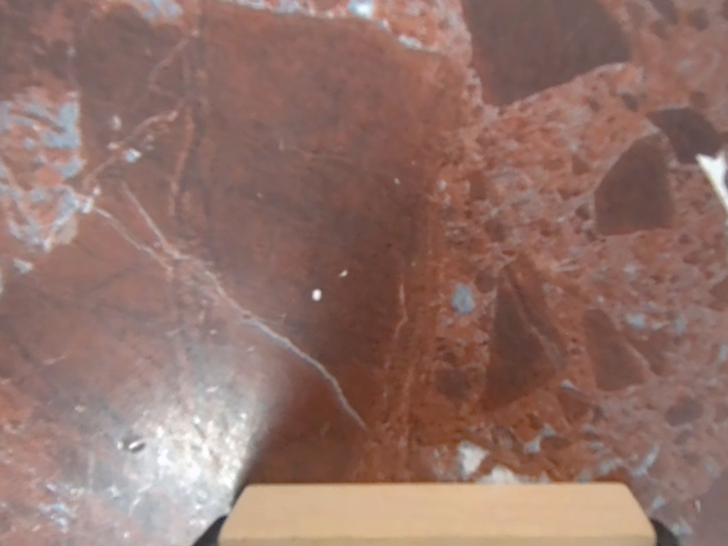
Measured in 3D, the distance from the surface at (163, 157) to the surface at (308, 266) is 31 mm.
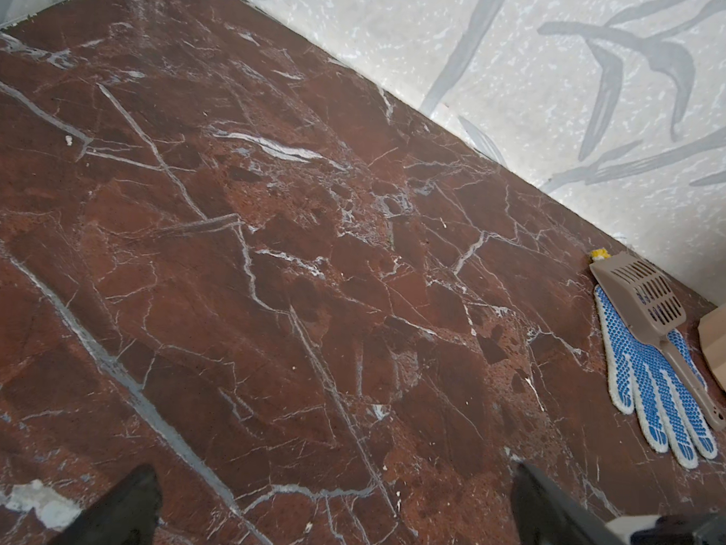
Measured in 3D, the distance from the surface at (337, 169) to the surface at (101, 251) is 209 mm.
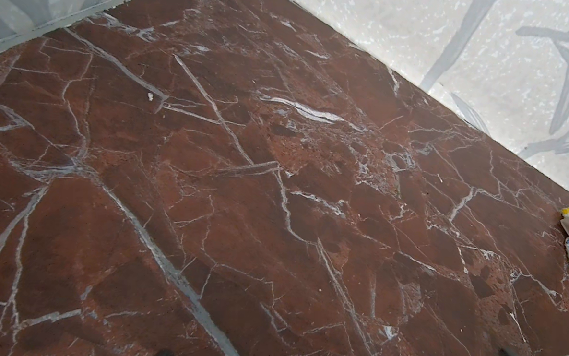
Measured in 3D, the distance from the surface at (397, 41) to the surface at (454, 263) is 342 mm.
